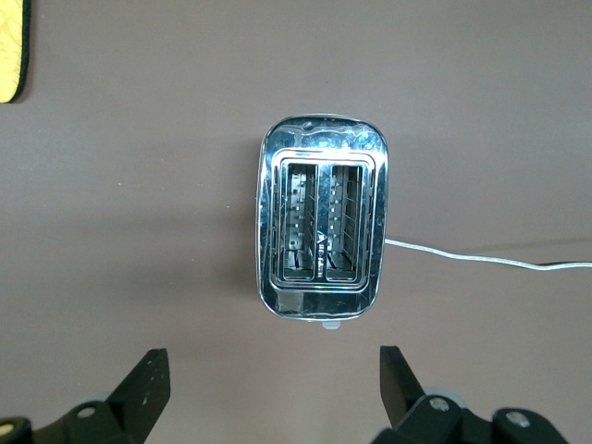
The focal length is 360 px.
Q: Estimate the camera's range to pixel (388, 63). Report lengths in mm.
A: 573 millimeters
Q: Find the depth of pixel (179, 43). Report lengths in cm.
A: 56.0 centimeters
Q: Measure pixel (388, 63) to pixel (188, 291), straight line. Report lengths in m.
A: 0.505 meters
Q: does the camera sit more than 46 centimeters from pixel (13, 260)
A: Yes
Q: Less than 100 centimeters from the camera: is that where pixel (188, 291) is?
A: Yes
